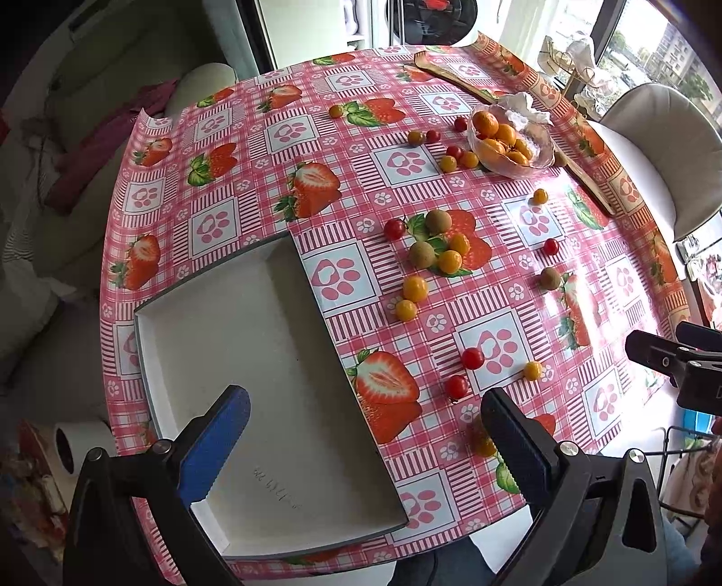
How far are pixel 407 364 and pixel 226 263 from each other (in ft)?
0.665

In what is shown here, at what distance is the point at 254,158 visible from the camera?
1.070 feet

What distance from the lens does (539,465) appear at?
6.0cm

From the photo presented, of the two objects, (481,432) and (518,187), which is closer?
(481,432)

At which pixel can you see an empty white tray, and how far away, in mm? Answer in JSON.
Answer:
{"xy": [253, 343], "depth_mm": 257}

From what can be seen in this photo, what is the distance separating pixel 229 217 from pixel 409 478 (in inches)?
13.83

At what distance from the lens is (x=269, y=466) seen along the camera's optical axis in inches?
8.86

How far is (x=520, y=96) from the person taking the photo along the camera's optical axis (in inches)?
11.56

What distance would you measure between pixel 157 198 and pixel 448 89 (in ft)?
1.698

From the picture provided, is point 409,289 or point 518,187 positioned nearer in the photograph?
point 409,289

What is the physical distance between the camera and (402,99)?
0.352 meters

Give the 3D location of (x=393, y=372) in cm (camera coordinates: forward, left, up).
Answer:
(25.1, -2.8, -6.0)

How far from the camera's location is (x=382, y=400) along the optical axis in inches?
9.63

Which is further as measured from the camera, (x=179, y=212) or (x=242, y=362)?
(x=179, y=212)

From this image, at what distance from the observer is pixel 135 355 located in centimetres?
24.8

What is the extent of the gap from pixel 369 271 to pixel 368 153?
167 mm

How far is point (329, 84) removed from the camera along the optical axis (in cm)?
37.2

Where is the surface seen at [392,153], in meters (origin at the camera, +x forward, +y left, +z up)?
(0.318, -0.037, 0.199)
